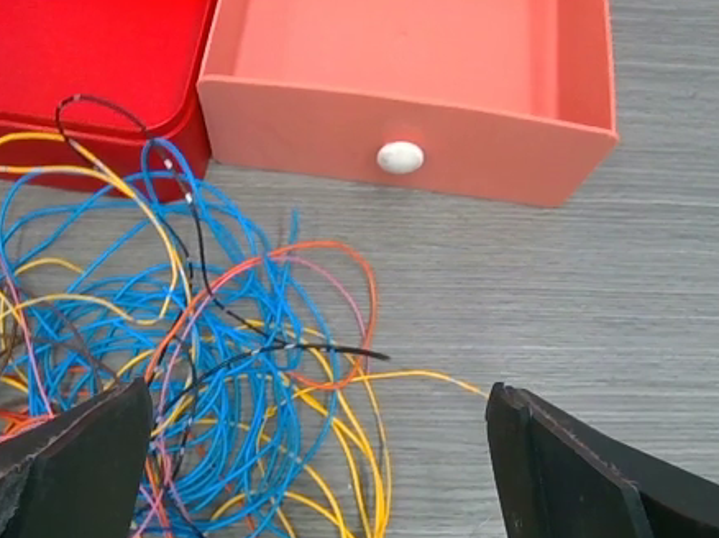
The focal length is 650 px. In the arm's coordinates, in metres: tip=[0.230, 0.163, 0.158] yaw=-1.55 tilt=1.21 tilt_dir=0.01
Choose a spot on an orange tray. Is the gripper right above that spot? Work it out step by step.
Orange tray: pixel (434, 63)
Where the gripper would land: (315, 475)
Error right in the image ≈ 0.064 m
Error up in the image ≈ 0.226 m
Image right, in the arm's axes = (cos(yaw), sin(yaw)) = (cos(-1.55), sin(-1.55)) = (0.021, -1.000)
Image up, in the arm's axes = (-sin(yaw), cos(yaw)) = (1.000, 0.021)
Move = error right · image right + error up · image up = 0.064 · (0.021, -1.000) + 0.226 · (1.000, 0.021) = (0.227, -0.059) m
Target = tip + move = (0.230, 0.163) + (0.227, -0.059) = (0.457, 0.104) m
Length of the move = √(0.227² + (-0.059)²) = 0.235 m
Lined up (within 0.02 m)? 0.235 ≥ 0.02, so no
